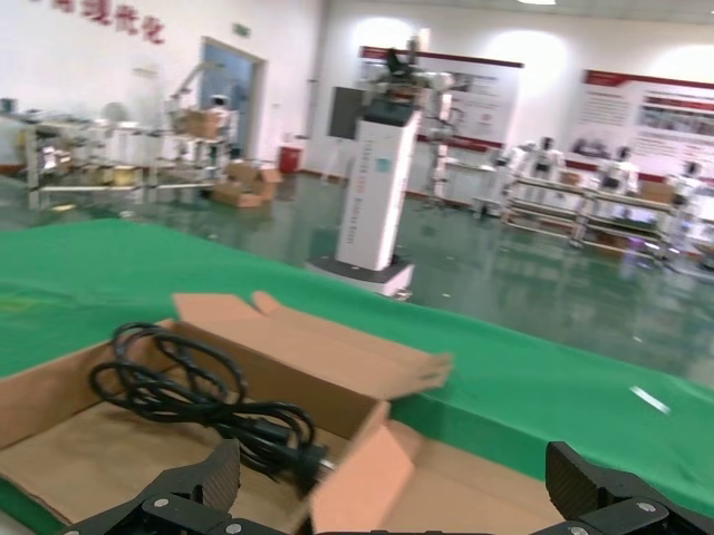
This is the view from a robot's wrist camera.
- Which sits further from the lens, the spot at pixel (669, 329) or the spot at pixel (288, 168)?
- The spot at pixel (288, 168).
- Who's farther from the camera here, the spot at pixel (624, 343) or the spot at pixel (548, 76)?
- The spot at pixel (548, 76).
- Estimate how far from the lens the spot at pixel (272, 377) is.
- 42 cm.
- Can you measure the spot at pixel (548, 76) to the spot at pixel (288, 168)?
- 387 cm.
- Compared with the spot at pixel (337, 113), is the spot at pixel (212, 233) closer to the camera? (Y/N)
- Y.
